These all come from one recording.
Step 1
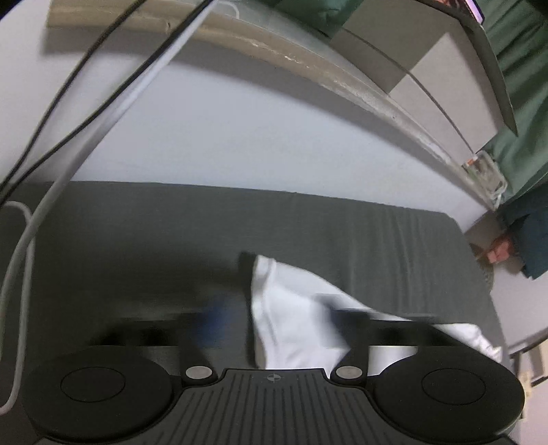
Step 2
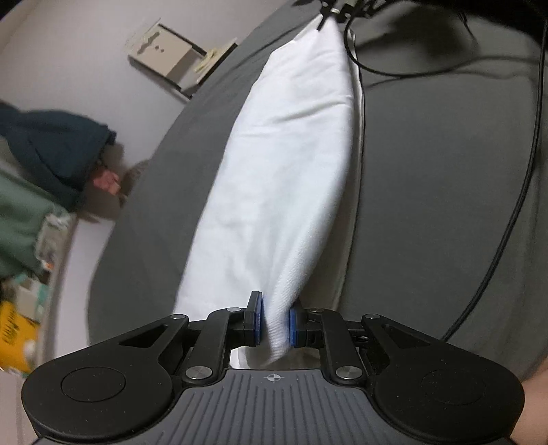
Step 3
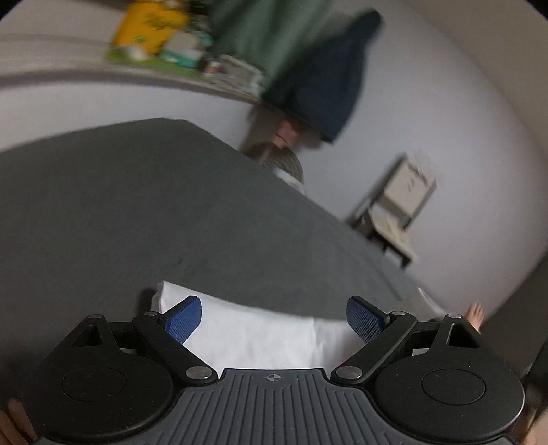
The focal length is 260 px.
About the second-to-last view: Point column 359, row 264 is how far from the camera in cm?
About 19.1 cm from the camera.

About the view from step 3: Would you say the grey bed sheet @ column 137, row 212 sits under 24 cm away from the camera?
no

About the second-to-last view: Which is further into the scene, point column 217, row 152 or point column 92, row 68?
Point column 92, row 68, by depth.

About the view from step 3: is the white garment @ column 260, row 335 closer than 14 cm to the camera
no

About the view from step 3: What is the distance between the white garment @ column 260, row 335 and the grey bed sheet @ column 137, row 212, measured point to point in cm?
I get 24.1 cm.

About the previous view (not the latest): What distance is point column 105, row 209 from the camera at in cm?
Roughly 149.3 cm from the viewpoint.

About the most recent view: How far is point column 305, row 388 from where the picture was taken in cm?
5.7 cm or so.

